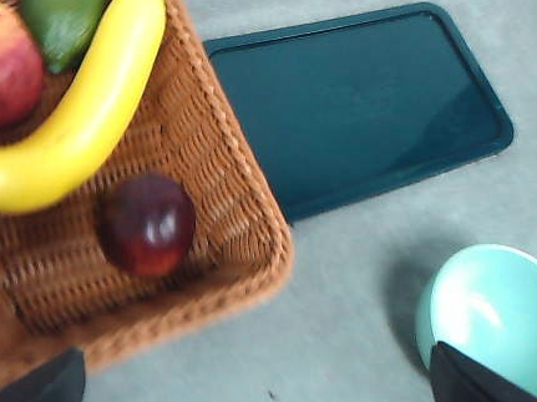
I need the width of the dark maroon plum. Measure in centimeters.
5.9 centimeters.

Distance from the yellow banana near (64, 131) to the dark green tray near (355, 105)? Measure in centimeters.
24.5 centimeters.

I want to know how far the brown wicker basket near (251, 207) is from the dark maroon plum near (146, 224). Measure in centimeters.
7.2 centimeters.

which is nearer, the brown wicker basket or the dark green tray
The brown wicker basket.

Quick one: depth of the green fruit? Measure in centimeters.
36.0 centimeters.

